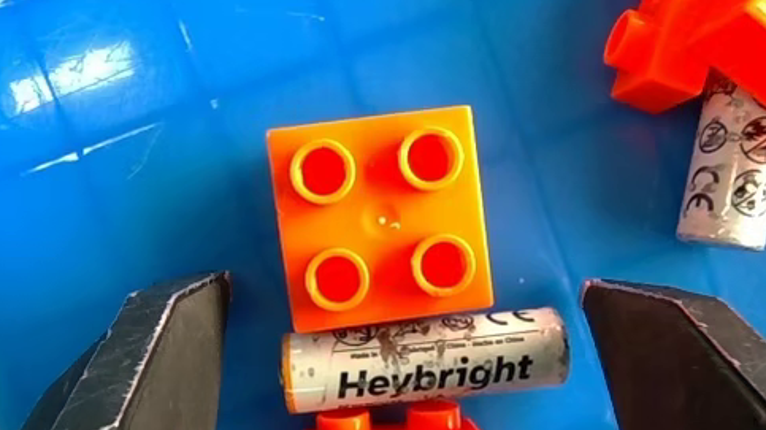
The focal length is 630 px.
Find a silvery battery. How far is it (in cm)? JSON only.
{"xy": [424, 359], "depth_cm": 10.1}
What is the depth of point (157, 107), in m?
0.111
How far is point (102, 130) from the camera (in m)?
0.111
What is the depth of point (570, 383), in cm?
11.6
